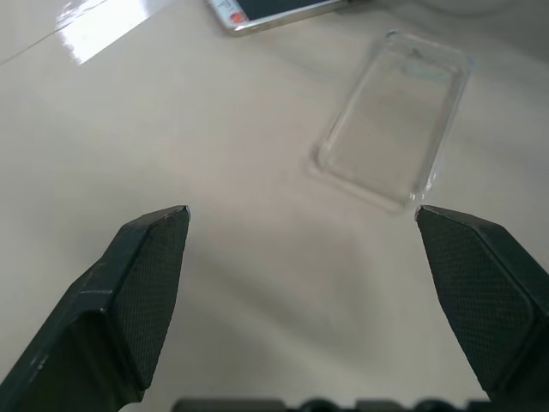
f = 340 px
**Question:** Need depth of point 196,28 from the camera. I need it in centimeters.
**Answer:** 22.8 cm

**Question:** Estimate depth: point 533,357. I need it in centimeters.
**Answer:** 5.9 cm

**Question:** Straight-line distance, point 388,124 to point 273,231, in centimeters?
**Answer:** 9.5 cm

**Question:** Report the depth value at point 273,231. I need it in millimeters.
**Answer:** 156 mm

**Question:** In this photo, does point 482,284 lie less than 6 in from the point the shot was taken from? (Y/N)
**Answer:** Y

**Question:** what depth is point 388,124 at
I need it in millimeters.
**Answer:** 192 mm

